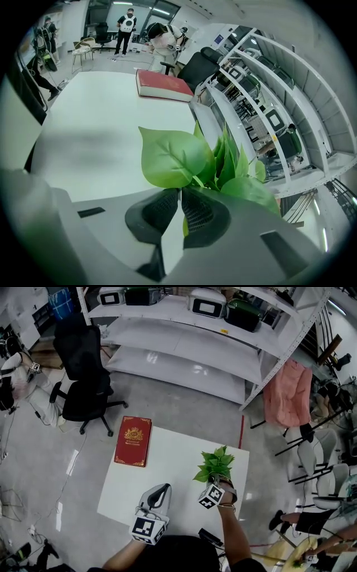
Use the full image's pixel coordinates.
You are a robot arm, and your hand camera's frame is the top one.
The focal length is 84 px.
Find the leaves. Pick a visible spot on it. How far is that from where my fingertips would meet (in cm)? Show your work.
Where the fingertips would meet: at (174, 182), depth ≈ 10.7 cm
Leaves: at (178, 159), depth ≈ 9.2 cm
Ahead = object depth − fingertip depth = 9.2 − 10.7 = -1.5 cm
Right of the fingertips ≈ 0.6 cm
Down from the fingertips ≈ -3.5 cm
Distance = √(ahead² + right² + down²) = √((-1.5)² + 0.6² + (-3.5)²) = 3.9 cm
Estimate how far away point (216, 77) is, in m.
1.156
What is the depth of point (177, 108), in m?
0.375
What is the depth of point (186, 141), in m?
0.096
